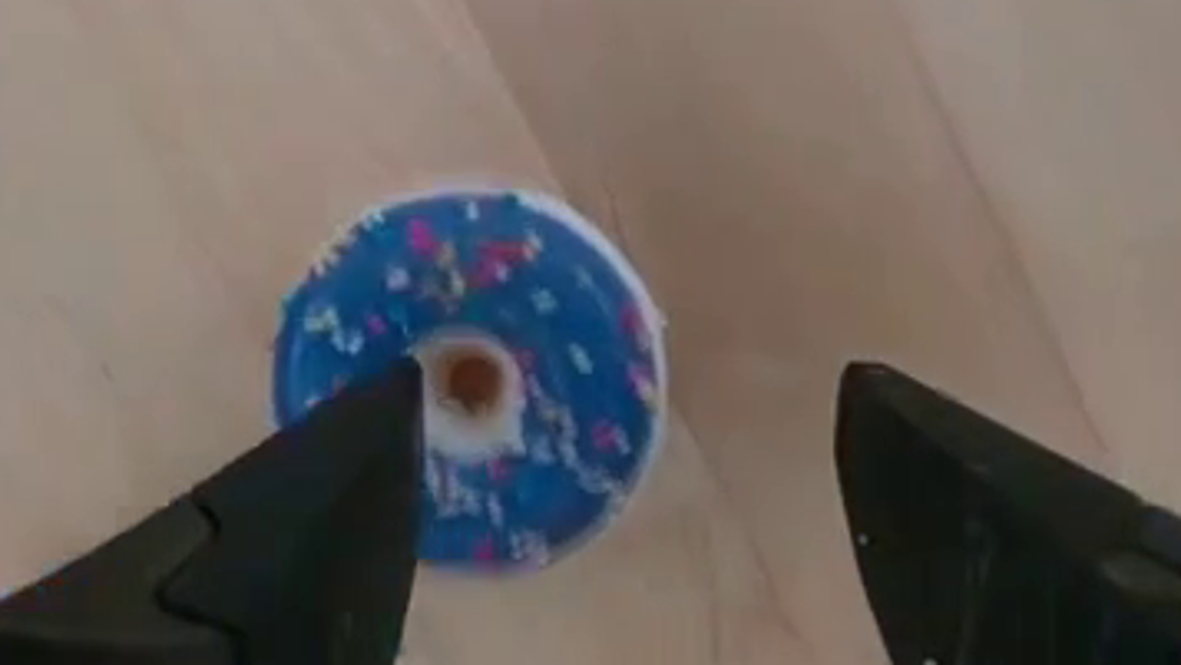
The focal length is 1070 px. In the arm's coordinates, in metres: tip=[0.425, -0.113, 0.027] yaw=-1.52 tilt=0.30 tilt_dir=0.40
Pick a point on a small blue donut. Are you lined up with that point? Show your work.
Small blue donut: at (478, 282)
Spot straight below the gripper: (639, 403)
Gap right in the image ≈ -0.019 m
Gap up in the image ≈ 0.014 m
Image right, in the arm's axes = (cos(yaw), sin(yaw)) = (cos(-1.52), sin(-1.52)) = (0.051, -0.999)
Image up, in the arm's axes = (-sin(yaw), cos(yaw)) = (0.999, 0.051)
Move = gap right × image right + gap up × image up = -0.019 × (0.051, -0.999) + 0.014 × (0.999, 0.051) = (0.013, 0.020) m
Target = tip + move = (0.425, -0.113) + (0.013, 0.020) = (0.438, -0.093) m
Length of the move = √(0.013² + 0.020²) = 0.024 m
Lined up (within 0.02 m)? 0.024 ≥ 0.02, so no
